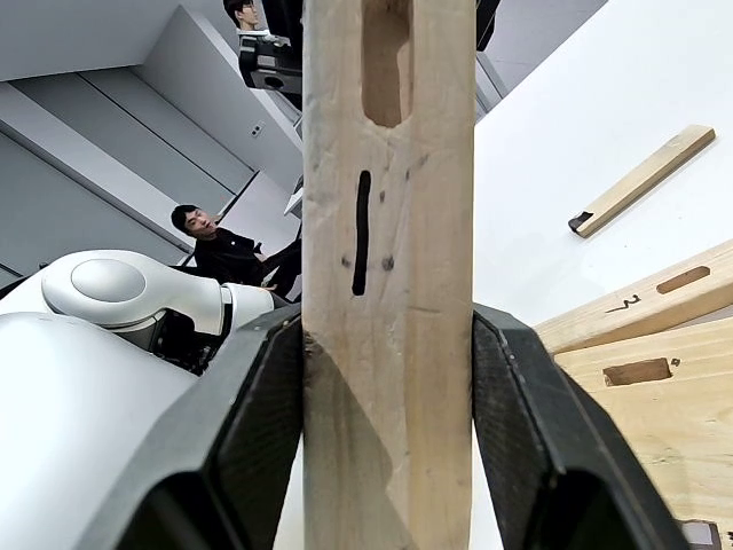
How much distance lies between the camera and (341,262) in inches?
3.18

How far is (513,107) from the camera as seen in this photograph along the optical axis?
63.8 centimetres

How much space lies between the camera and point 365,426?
3.18 inches

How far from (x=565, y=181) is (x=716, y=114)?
0.140 m

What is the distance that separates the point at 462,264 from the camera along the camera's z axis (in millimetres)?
80

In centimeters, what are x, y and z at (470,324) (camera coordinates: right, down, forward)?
(2.2, 0.8, 8.2)

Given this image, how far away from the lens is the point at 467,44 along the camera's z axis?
8.3 centimetres

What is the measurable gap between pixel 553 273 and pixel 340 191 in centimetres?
32.6

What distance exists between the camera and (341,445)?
0.082 meters

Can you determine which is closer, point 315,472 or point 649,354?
point 315,472

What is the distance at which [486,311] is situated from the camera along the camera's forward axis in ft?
0.277

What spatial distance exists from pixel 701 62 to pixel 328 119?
0.495 m

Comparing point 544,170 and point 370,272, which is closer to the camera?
point 370,272

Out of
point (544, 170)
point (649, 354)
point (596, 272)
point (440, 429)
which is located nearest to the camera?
point (440, 429)

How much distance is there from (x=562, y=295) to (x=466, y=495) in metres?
0.292

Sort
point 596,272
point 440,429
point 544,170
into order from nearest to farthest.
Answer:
point 440,429 → point 596,272 → point 544,170

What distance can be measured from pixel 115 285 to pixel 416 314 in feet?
0.978

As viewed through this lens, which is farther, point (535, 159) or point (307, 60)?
point (535, 159)

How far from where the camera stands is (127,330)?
11.15 inches

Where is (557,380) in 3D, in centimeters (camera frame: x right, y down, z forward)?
(3.2, 1.6, 6.1)

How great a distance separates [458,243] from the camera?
0.080 metres

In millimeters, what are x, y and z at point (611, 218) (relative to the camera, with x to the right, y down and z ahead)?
(224, -72, 335)

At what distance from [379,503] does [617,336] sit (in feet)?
0.814
